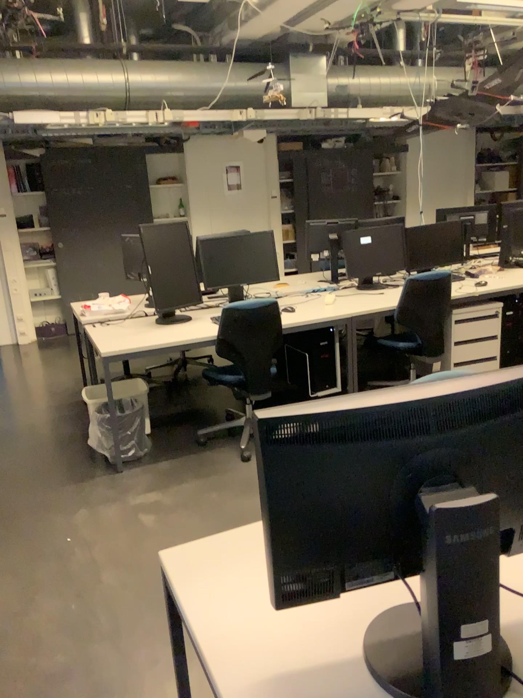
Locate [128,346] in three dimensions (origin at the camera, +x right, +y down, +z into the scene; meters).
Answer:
(-0.75, 0.03, 3.27)

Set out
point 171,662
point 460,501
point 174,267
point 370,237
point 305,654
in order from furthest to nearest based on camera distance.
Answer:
point 370,237
point 174,267
point 171,662
point 305,654
point 460,501

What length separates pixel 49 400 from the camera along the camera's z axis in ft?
15.1

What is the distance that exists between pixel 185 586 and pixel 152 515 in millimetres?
1731

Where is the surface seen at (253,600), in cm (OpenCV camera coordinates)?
(-1, 52, 116)

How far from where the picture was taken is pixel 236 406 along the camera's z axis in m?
3.83

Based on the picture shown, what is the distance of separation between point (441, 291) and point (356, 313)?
56 centimetres

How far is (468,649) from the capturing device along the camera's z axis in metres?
0.88

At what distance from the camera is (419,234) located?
4898mm

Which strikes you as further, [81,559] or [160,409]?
[160,409]

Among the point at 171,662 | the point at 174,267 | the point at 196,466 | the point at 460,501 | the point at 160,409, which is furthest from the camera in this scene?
the point at 160,409

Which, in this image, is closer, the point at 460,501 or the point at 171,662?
the point at 460,501

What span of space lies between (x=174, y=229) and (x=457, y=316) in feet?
6.92

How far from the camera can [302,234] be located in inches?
196

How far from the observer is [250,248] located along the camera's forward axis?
13.4 ft

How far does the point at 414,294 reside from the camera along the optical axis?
151 inches

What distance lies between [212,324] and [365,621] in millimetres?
2664

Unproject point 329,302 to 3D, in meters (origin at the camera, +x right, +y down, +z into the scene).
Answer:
(0.49, -0.27, 4.07)

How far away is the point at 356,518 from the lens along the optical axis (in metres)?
0.93

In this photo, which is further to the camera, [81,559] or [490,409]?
[81,559]

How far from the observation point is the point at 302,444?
2.91 ft

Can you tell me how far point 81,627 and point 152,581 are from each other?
0.34 metres

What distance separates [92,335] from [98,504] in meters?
1.04
